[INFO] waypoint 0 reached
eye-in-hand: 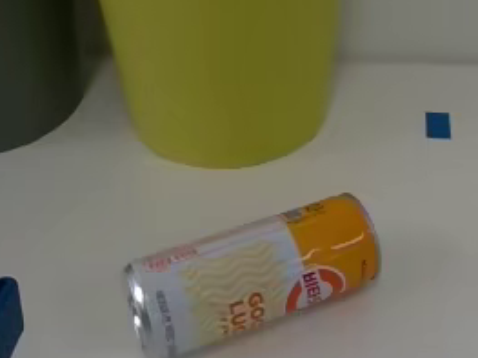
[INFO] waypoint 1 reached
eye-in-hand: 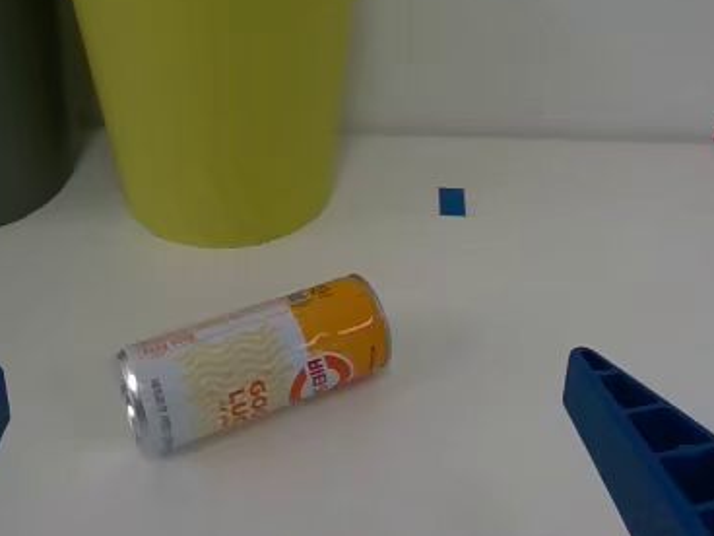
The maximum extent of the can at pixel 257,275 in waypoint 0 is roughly 5 in.
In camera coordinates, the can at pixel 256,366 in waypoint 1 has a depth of 14 in.
